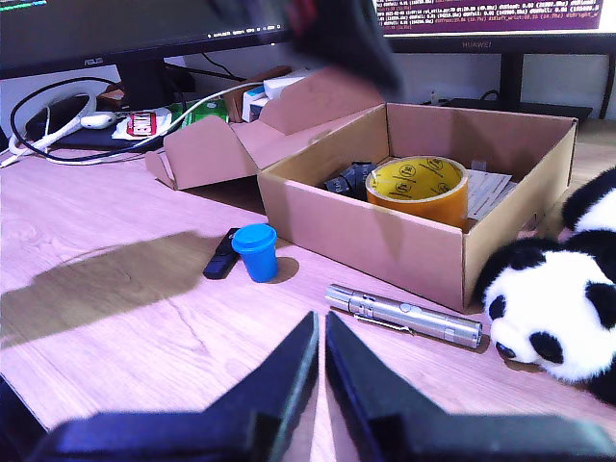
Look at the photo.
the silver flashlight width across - 2 centimeters.
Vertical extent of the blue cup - 4 centimeters.
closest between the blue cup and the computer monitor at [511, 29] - The blue cup.
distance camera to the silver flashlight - 30 centimeters.
